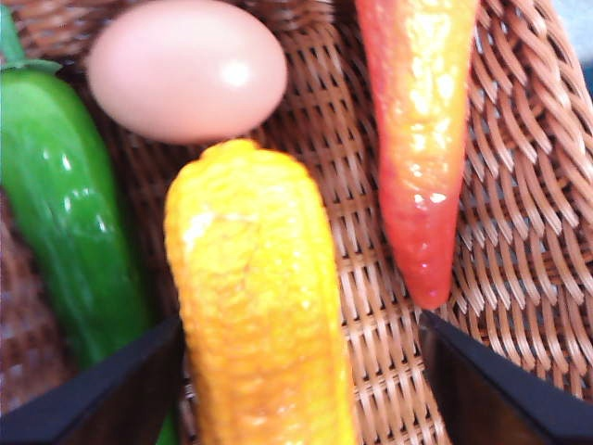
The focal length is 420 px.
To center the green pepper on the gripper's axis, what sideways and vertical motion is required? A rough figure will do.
To point right at the green pepper, I need to shift 3 inches left and 1 inch up.
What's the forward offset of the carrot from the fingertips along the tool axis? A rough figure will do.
Along the gripper's pointing direction, the carrot lies ahead of the fingertips by 1 inch.
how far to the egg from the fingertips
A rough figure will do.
The separation between the fingertips and the egg measures 3 inches.
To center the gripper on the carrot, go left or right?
Relative to the gripper, the carrot is on the right.
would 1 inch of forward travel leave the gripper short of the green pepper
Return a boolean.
false
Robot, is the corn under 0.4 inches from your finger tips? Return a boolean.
false
